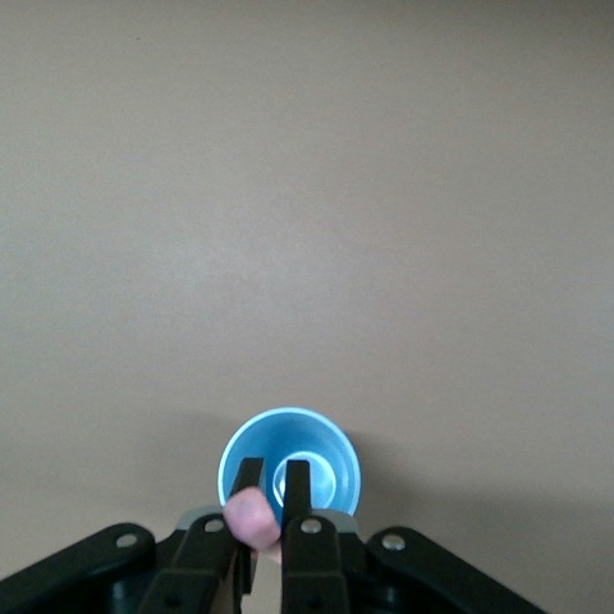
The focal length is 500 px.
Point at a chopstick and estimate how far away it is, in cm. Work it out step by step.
Position in the image: (250, 518)
Edge pixels: (238, 493), (267, 552)
Apparent size = sqrt((267 - 238)**2 + (552 - 493)**2) = 66 px
Physical size ~ 1.7 cm
Distance from the camera = focal length * physical size / apparent size = 500 * 1.7 / 66 = 12.9 cm
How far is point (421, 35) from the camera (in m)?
0.408
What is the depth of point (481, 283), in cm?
38.5
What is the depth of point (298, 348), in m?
0.389
